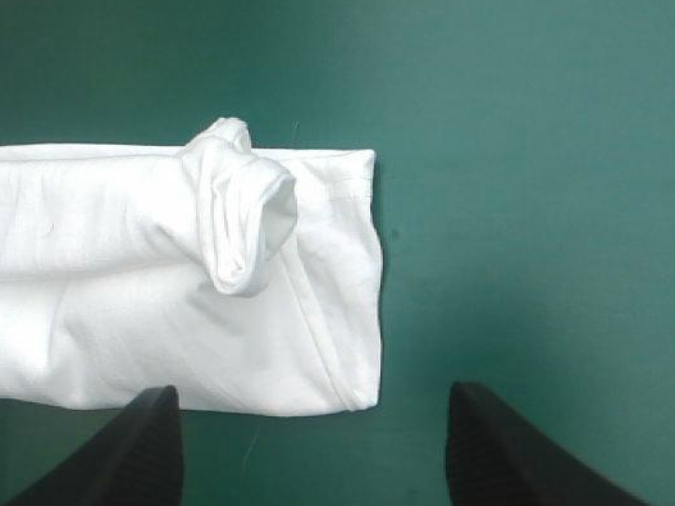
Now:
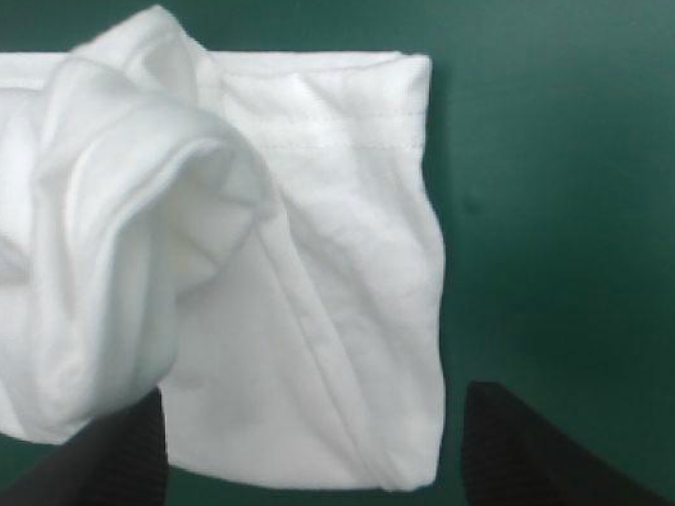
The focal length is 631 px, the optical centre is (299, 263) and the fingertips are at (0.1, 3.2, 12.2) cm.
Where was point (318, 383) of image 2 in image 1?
[310, 341]
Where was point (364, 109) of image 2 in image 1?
[339, 176]
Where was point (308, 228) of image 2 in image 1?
[302, 244]
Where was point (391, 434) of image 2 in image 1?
[349, 373]
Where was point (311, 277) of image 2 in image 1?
[307, 274]
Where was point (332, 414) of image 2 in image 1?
[318, 361]
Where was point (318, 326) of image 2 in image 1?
[311, 304]
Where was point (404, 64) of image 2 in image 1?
[361, 153]
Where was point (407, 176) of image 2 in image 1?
[363, 212]
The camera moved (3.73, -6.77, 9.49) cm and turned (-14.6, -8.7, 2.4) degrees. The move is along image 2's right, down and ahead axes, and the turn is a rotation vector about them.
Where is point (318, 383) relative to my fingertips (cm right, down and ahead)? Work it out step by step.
In image 1: (310, 341)
Lens distortion: small
Without the rotation = (310, 341) rotated by (14.6, 8.7, -2.4) degrees = (407, 176)
Shift in y = 176 - 383 = -207 px
Pixels from centre = 176 - 263 = -87 px
Depth = (focal length · move down - pixels from centre · move ahead) / shift = (631 · (-6.77) - (-87) · 9.49) / (-207) = (-4271.87 - (-825.63)) / (-207) = -3446.24 / (-207) = 16.6 cm
Right of the camera = (x - centre x) · depth / focal length = (318 - 299) · 16.6 / 631 = 0.5 cm
Down from the camera = (y - centre y) · depth / focal length = (383 - 263) · 16.6 / 631 = 3.2 cm
Offset = (right, down, depth) - fingertips = (0.5, 3.2, 16.6) - (0.1, 3.2, 12.2) = (0.4, 0.0, 4.4) cm
Between the fingers? no
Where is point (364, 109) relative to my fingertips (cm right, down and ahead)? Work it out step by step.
In image 1: (339, 176)
Lens distortion: small
Without the rotation = (339, 176) rotated by (14.6, 8.7, -2.4) degrees = (436, -6)
Shift in y = -6 - 109 = -115 px
Pixels from centre = -6 - 263 = -269 px
Depth = (focal length · move down - pixels from centre · move ahead) / shift = (631 · (-6.77) - (-269) · 9.49) / (-115) = (-4271.87 - (-2552.81)) / (-115) = -1719.06 / (-115) = 14.9 cm
Right of the camera = (x - centre x) · depth / focal length = (364 - 299) · 14.9 / 631 = 1.5 cm
Down from the camera = (y - centre y) · depth / focal length = (109 - 263) · 14.9 / 631 = -3.6 cm
Offset = (right, down, depth) - fingertips = (1.5, -3.6, 14.9) - (0.1, 3.2, 12.2) = (1.4, -6.8, 2.7) cm
Between the fingers? no
